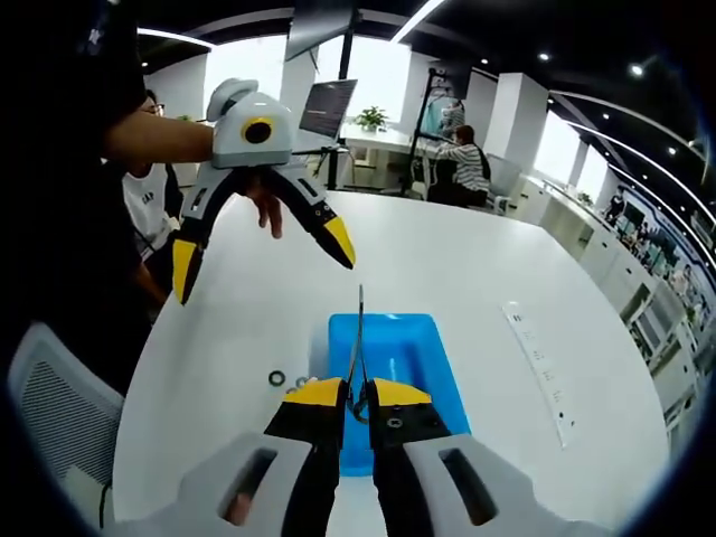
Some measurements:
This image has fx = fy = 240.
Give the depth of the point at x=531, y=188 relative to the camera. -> ~2.40 meters
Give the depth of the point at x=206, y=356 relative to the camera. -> ~0.23 meters
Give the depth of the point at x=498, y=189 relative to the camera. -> ~1.80 meters
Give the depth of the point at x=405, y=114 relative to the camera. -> ~3.32 meters
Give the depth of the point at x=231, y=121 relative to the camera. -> ~0.14 meters
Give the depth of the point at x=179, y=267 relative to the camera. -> ~0.16 meters
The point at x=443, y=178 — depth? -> ~2.05 meters
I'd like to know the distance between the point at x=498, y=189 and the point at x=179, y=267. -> ~2.30 meters
